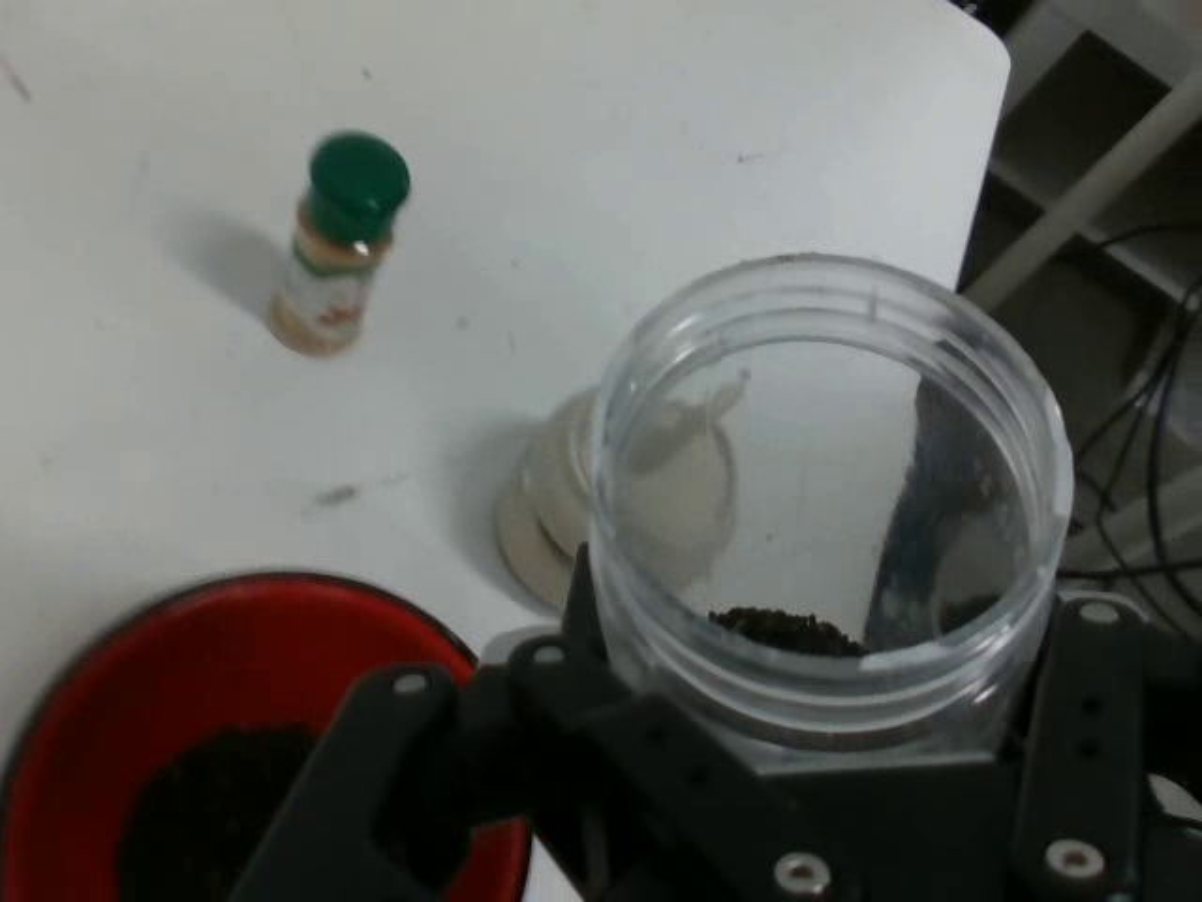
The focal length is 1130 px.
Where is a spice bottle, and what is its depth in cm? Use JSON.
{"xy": [352, 202], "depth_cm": 40.1}
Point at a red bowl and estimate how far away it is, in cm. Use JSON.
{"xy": [245, 649], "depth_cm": 37.5}
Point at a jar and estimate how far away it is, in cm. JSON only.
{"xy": [887, 367], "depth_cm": 18.6}
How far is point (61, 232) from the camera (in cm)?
46.0
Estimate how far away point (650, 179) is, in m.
0.607
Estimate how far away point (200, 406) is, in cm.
44.8
